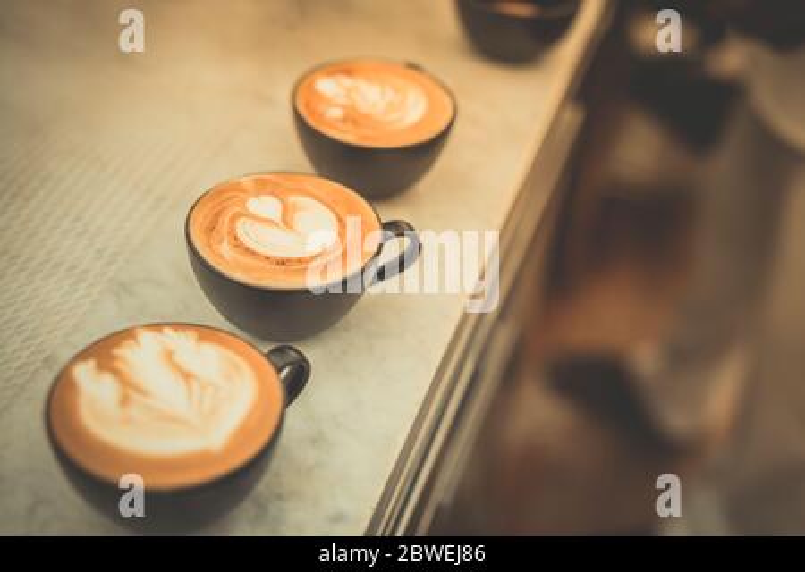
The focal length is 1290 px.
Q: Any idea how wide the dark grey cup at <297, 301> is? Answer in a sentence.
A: The real width of the dark grey cup at <297, 301> is roughly 0.100 m.
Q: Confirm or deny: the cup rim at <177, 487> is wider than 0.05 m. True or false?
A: true
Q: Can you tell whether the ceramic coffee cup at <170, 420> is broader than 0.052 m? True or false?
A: true
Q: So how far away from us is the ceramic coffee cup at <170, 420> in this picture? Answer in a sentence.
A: The estimated depth of the ceramic coffee cup at <170, 420> from the camera is 0.554 m.
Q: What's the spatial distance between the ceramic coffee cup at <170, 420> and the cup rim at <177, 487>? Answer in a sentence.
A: As the crow flies, the ceramic coffee cup at <170, 420> to the cup rim at <177, 487> is 0.036 m.
